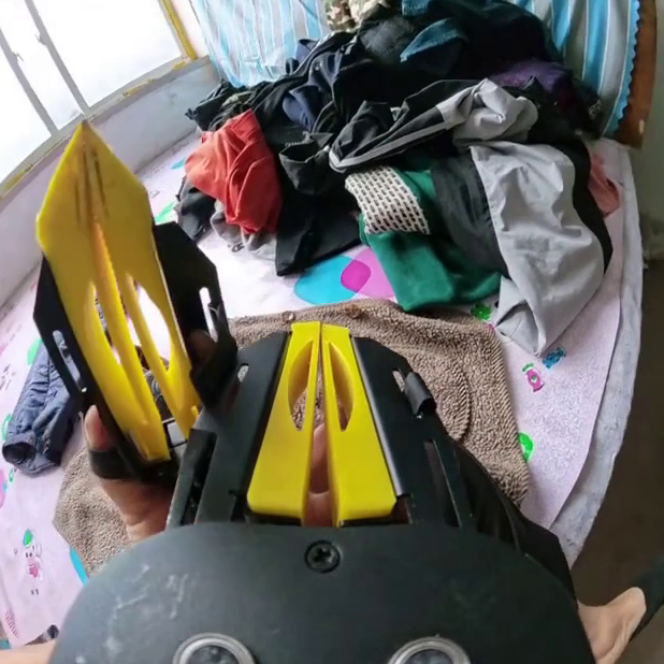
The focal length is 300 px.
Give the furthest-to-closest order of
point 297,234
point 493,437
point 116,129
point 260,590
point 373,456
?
point 116,129 > point 297,234 > point 493,437 > point 373,456 > point 260,590

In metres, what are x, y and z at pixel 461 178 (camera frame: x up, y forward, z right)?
(0.280, 0.485, 0.241)

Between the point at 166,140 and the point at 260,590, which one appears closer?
the point at 260,590

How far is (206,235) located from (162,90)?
5.903ft

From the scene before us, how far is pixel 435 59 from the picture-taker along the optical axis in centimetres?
63.1

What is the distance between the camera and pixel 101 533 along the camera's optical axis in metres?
0.416

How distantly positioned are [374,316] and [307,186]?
0.394m

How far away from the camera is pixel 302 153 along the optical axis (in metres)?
0.686

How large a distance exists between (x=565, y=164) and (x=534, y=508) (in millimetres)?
607

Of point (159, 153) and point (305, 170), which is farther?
point (159, 153)

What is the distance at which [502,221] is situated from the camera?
441 millimetres

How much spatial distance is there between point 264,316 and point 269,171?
41.0 centimetres

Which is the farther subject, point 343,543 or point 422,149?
point 422,149

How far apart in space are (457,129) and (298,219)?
44.6 cm

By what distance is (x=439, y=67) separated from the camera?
64.9 cm

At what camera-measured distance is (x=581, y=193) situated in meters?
0.495

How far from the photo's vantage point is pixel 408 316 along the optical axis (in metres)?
0.515

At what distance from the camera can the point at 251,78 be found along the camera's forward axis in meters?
1.508

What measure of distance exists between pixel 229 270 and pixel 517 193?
0.700 metres

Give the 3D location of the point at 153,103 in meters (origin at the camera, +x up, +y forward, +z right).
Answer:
(1.662, 1.575, -1.304)

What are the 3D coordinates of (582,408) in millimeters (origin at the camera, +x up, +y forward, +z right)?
(-125, 374, 399)

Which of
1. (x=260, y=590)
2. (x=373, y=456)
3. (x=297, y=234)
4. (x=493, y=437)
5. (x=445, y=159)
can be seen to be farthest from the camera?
(x=297, y=234)

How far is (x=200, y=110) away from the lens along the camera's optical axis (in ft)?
4.345
